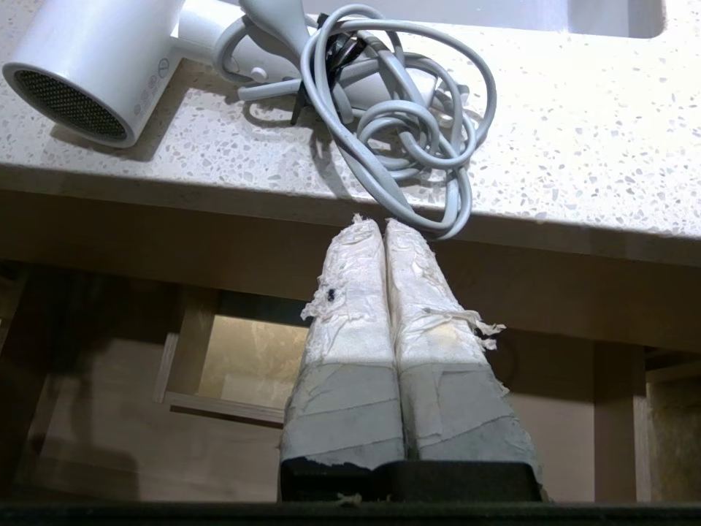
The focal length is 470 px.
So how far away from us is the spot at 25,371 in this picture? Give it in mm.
approximately 714 mm

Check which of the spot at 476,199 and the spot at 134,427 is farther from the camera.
the spot at 134,427

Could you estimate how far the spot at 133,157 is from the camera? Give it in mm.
approximately 266 mm

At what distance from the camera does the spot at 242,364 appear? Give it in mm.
approximately 783 mm

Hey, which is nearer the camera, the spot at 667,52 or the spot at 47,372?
the spot at 667,52

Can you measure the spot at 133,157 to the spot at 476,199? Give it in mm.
approximately 194 mm

